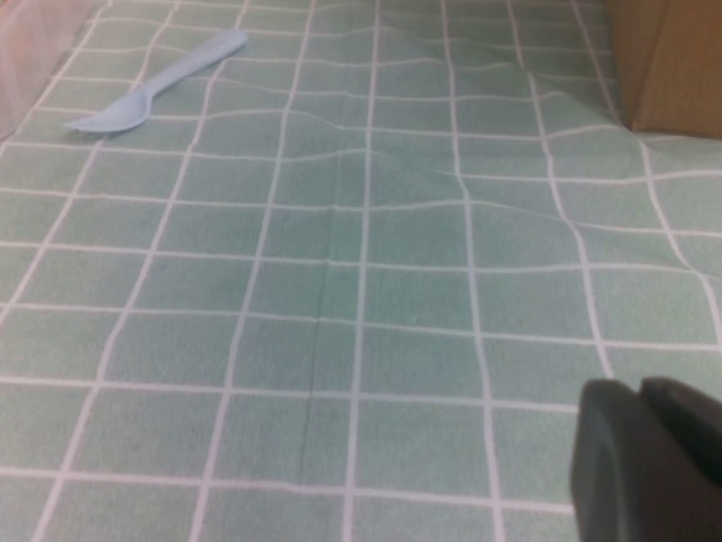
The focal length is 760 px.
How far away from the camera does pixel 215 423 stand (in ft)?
0.878

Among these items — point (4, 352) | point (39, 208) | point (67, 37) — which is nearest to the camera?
point (4, 352)

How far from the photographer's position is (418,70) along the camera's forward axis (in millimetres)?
476

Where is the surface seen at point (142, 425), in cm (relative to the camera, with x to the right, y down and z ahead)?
(-7.7, 5.5, 26.7)

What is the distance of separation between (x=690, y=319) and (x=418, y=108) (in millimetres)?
198

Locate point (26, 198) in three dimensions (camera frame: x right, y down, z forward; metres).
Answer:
(-0.163, -0.035, 0.371)

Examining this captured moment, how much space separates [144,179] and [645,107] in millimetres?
262

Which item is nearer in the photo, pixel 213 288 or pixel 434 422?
pixel 434 422

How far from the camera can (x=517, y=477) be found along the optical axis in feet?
0.823

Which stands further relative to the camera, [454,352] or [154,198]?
[154,198]

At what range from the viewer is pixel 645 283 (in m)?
0.325

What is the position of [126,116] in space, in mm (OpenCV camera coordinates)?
(-130, -86, 425)

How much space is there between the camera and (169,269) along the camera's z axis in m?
0.333

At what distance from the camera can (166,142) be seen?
16.15 inches

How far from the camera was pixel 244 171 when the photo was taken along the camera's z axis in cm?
39.0

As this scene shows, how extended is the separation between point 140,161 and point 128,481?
0.647 ft

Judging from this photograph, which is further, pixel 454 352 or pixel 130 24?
pixel 130 24

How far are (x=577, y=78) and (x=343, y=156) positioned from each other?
0.534 ft

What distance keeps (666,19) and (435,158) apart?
129mm

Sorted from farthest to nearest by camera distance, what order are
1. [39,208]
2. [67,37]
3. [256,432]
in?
[67,37] → [39,208] → [256,432]

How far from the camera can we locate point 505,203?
0.371 meters

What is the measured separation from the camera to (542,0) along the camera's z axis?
1.822 ft

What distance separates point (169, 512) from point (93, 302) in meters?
0.111
